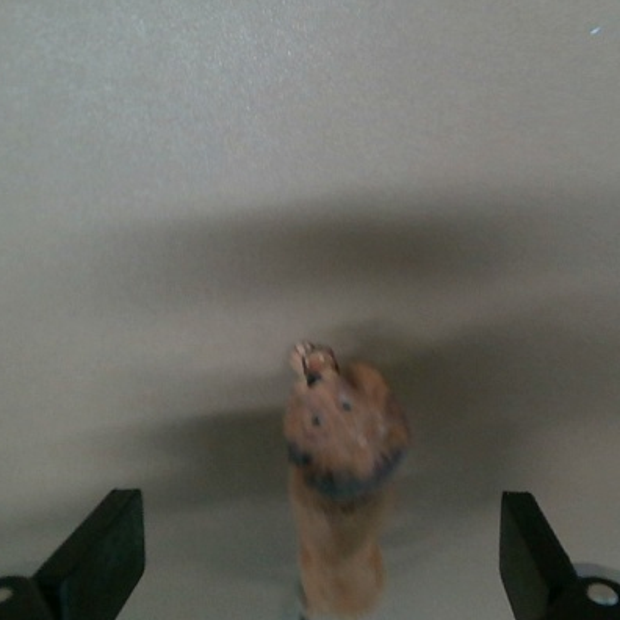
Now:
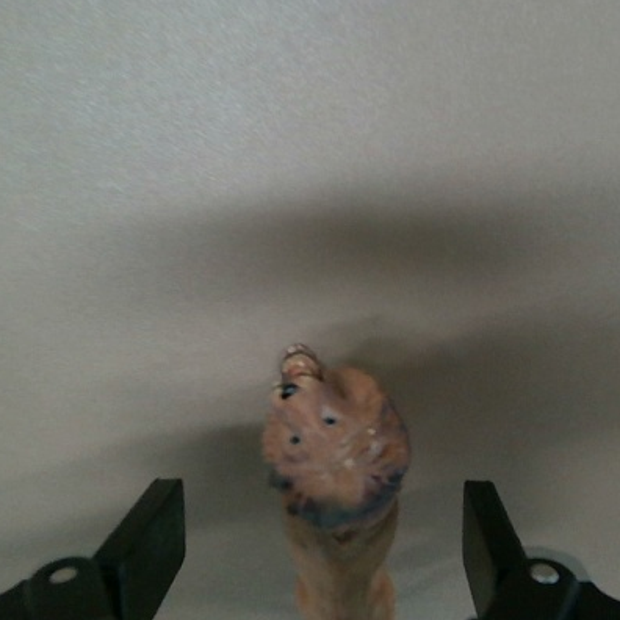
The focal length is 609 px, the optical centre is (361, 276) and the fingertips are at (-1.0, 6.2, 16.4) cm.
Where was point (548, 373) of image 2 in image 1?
[526, 372]
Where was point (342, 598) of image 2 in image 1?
[342, 562]
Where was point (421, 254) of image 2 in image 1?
[419, 264]
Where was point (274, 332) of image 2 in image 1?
[283, 330]
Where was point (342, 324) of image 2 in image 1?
[345, 325]
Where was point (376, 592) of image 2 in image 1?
[370, 559]
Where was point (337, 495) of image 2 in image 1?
[353, 468]
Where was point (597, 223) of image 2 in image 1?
[574, 243]
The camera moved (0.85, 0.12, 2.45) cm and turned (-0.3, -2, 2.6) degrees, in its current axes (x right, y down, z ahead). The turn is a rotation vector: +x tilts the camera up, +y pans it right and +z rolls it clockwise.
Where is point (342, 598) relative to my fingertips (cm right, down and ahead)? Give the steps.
Match in image 1: (342, 562)
Lens distortion: small
With the camera's turn undone = (342, 562) rotated by (0.3, 2, -2.6) degrees = (376, 558)
Disparity in y = 558 − 598 = -40 px
Pixels from centre = 558 − 276 = 282 px
Depth = (focal length × move down − pixels from centre × move ahead) / disparity = (609 × 0.12 − 282 × 2.45) / (-40) = (73.08 − 690.9) / (-40) = -617.82 / (-40) = 15.4 cm
Right of the camera = (x − centre x) × depth / focal length = (342 − 361) × 15.4 / 609 = -0.5 cm
Down from the camera = (y − centre y) × depth / focal length = (598 − 276) × 15.4 / 609 = 8.1 cm
From the fingertips = (right, down, depth) − fingertips = (-0.5, 8.1, 15.4) − (-1.0, 6.2, 16.4) = (0.5, 1.9, -1.0) cm
Would the fingertips close on that exact spot? no
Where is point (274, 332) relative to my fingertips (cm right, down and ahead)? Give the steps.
Match in image 1: (283, 330)
Lens distortion: small
With the camera's turn undone = (283, 330) rotated by (0.3, 2, -2.6) degrees = (307, 330)
Disparity in x = 307 − 274 = 33 px
Pixels from centre = 307 − 361 = -54 px
Depth = (focal length × move right − pixels from centre × move ahead) / disparity = (609 × 0.85 − (-54) × 2.45) / 33 = (517.65 − (-132.3)) / 33 = 649.95 / 33 = 19.7 cm
Right of the camera = (x − centre x) × depth / focal length = (274 − 361) × 19.7 / 609 = -2.8 cm
Down from the camera = (y − centre y) × depth / focal length = (332 − 276) × 19.7 / 609 = 1.8 cm
From the fingertips = (right, down, depth) − fingertips = (-2.8, 1.8, 19.7) − (-1.0, 6.2, 16.4) = (-1.8, -4.4, 3.3) cm
Would the fingertips close on that exact spot? no
